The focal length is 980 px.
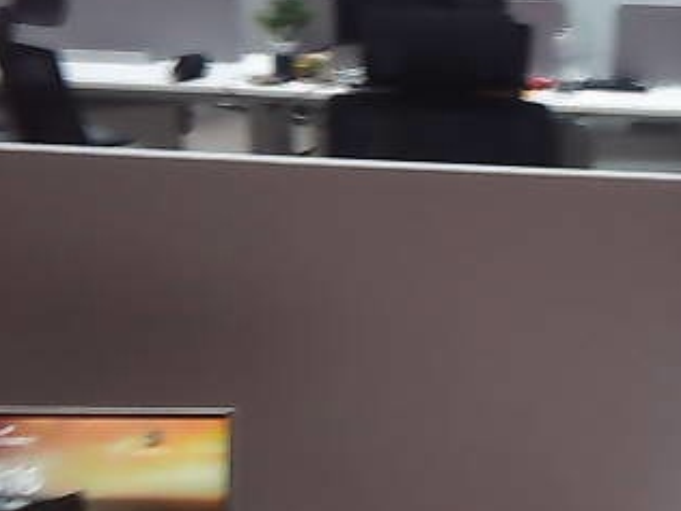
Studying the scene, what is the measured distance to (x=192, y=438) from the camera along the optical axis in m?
0.683

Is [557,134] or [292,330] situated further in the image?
[557,134]

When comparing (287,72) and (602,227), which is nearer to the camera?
(602,227)

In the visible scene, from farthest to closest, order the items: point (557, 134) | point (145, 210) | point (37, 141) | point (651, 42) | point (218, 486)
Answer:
1. point (651, 42)
2. point (37, 141)
3. point (557, 134)
4. point (145, 210)
5. point (218, 486)

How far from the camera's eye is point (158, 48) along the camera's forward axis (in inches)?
181.26

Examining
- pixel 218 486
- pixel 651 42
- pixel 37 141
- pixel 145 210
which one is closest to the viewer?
pixel 218 486

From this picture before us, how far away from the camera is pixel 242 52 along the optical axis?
4640mm

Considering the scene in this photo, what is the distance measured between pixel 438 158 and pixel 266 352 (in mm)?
1334

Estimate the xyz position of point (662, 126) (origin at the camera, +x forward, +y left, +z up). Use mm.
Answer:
(3962, -1334, 543)

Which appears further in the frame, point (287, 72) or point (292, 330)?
point (287, 72)

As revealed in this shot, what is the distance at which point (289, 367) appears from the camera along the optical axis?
0.769 m

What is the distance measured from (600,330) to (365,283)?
0.587ft

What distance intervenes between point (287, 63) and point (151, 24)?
72.1cm

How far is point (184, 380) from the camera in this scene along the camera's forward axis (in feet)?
2.594

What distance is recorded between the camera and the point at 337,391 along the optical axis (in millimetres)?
766

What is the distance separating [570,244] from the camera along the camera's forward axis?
2.279 ft

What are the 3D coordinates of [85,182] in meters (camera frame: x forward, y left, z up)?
(0.759, 0.184, 0.053)

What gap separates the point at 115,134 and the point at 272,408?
3.596 meters

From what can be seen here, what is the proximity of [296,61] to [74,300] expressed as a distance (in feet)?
11.660

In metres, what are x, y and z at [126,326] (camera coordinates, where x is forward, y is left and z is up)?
(0.787, 0.162, -0.055)

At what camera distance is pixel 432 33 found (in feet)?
6.531

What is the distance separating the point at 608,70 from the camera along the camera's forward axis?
4298mm

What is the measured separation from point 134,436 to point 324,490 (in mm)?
178
